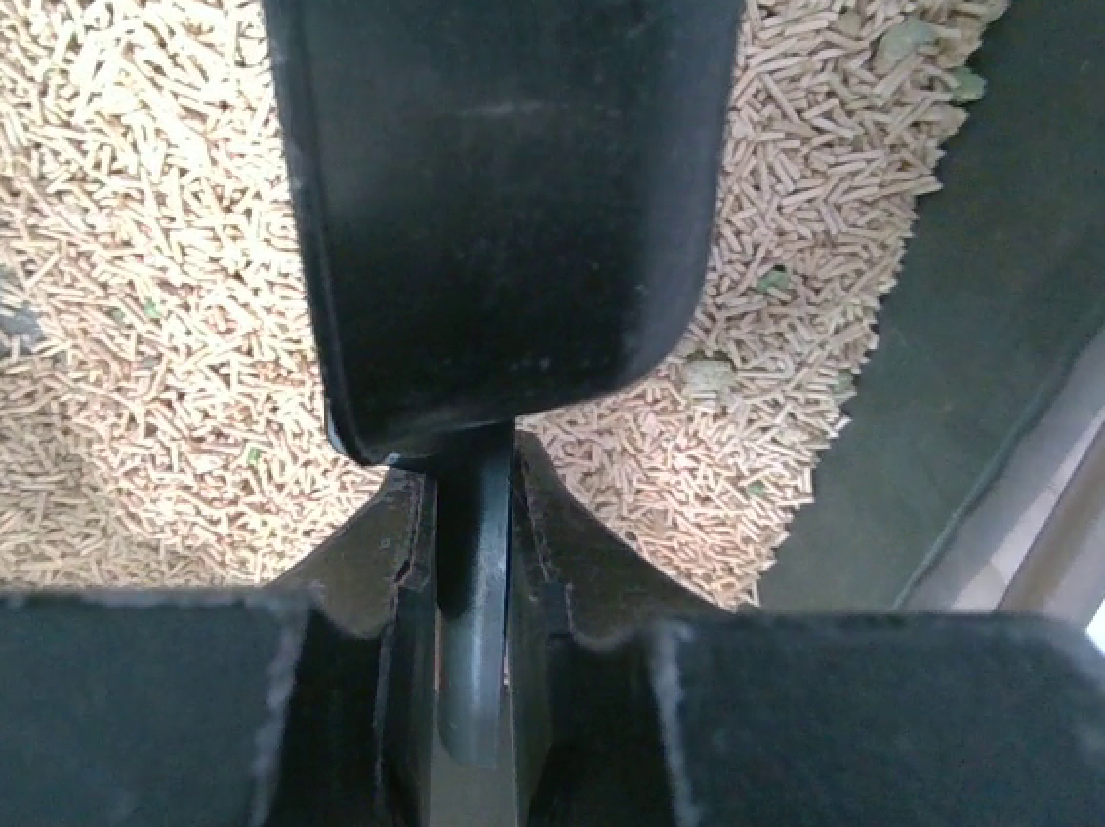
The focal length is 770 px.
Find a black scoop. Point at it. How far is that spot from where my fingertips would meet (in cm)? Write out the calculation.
Where the fingertips would meet: at (476, 446), depth ≈ 14.9 cm
Black scoop: at (500, 147), depth ≈ 6.9 cm
Forward = object depth − fingertip depth = 6.9 − 14.9 = -8.0 cm
Right of the fingertips ≈ 0.3 cm
Down from the fingertips ≈ -3.6 cm
Total distance = √(forward² + right² + down²) = √((-8.0)² + 0.3² + (-3.6)²) = 8.8 cm
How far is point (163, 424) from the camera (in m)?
0.157
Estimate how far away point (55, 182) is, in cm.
12.8
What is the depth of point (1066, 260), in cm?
12.3
